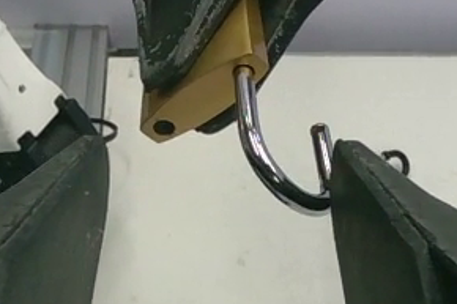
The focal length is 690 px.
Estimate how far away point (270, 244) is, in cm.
66.3
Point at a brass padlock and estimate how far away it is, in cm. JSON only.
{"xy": [183, 107], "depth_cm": 17.2}
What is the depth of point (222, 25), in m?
0.176
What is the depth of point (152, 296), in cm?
61.7
